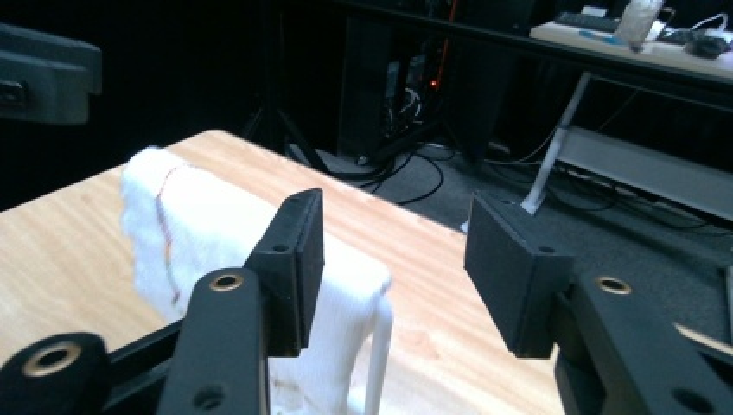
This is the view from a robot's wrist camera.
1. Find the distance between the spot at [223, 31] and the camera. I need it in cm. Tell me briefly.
The spot at [223, 31] lies at roughly 121.8 cm from the camera.
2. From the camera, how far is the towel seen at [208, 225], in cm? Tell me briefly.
From the lens, the towel seen at [208, 225] is about 16.4 cm away.
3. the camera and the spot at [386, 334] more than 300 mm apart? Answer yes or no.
No
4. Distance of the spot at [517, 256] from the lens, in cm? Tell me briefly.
The spot at [517, 256] lies at roughly 7.8 cm from the camera.
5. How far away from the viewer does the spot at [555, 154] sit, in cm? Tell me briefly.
The distance between the lens and the spot at [555, 154] is 148.5 cm.
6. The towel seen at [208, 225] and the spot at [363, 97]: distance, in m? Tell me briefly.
The towel seen at [208, 225] and the spot at [363, 97] are 1.449 m apart.
